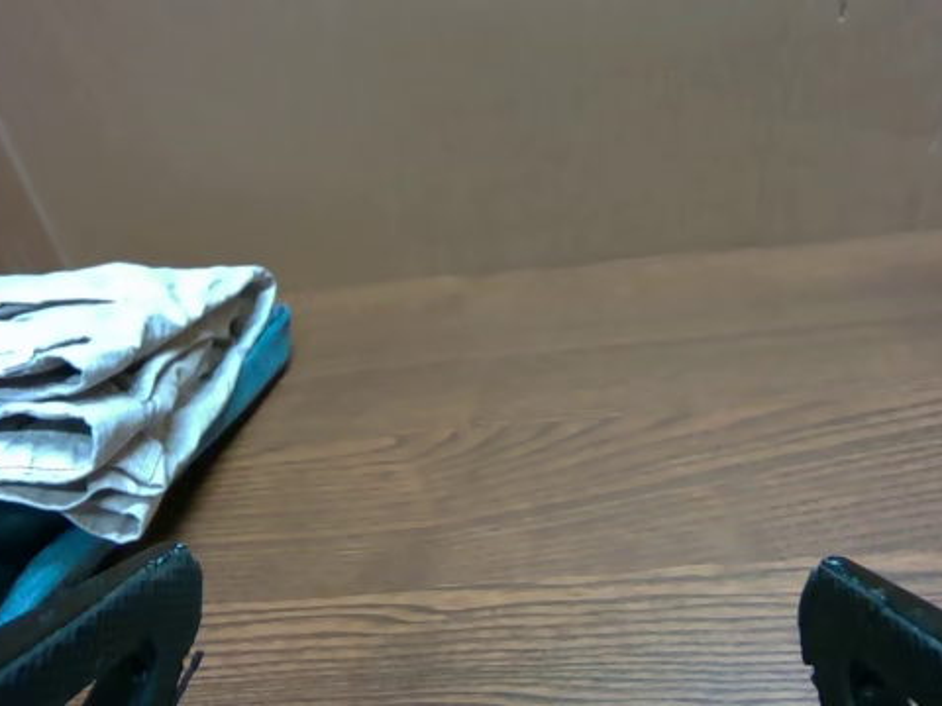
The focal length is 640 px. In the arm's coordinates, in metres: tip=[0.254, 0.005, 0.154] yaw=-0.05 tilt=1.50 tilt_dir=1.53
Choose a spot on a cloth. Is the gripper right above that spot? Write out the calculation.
Cloth: at (57, 381)
Spot straight below the gripper: below the picture
Error right in the picture ≈ -0.205 m
Error up in the picture ≈ 0.168 m
Picture right, in the arm's axes = (cos(yaw), sin(yaw)) = (cos(-0.05), sin(-0.05)) = (0.999, -0.050)
Picture up, in the arm's axes = (-sin(yaw), cos(yaw)) = (0.050, 0.999)
Move = error right × picture right + error up × picture up = -0.205 × (0.999, -0.050) + 0.168 × (0.050, 0.999) = (-0.196, 0.178) m
Goal = tip + move = (0.254, 0.005) + (-0.196, 0.178) = (0.058, 0.183) m
Distance to move = √((-0.196)² + 0.178²) = 0.265 m
Lined up (within 0.02 m)? 0.265 ≥ 0.02, so no
